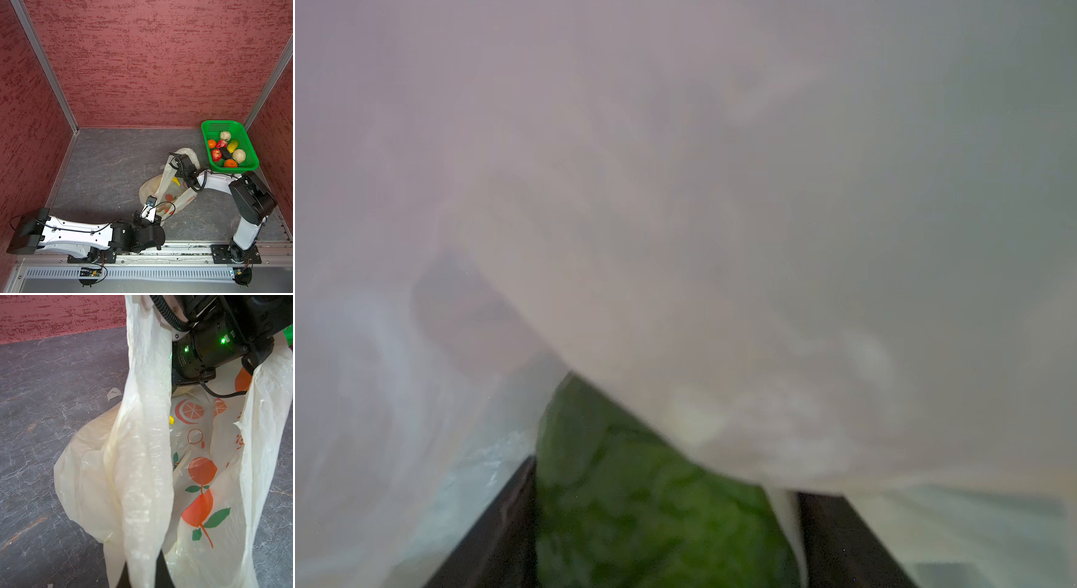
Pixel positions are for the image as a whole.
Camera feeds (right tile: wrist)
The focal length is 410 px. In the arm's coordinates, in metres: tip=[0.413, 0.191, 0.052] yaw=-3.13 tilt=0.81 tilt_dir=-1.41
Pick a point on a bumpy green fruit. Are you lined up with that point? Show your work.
Bumpy green fruit: pixel (641, 557)
Where the gripper would land if lowered straight down: (657, 481)
Error right in the picture ~ 0.000 m
Error up in the picture ~ -0.007 m
Picture right, in the arm's axes = (cos(yaw), sin(yaw)) = (cos(-3.13), sin(-3.13)) = (-1.000, -0.012)
Picture up, in the arm's axes = (-sin(yaw), cos(yaw)) = (0.012, -1.000)
Move = error right * picture right + error up * picture up = 0.000 * (-1.000, -0.012) + (-0.007) * (0.012, -1.000) = (0.000, 0.007) m
Goal = tip + move = (0.413, 0.191) + (0.000, 0.007) = (0.413, 0.198) m
Distance to move = sqrt(0.000**2 + 0.007**2) = 0.007 m
Lined up (within 0.02 m)? 0.007 < 0.02, so yes
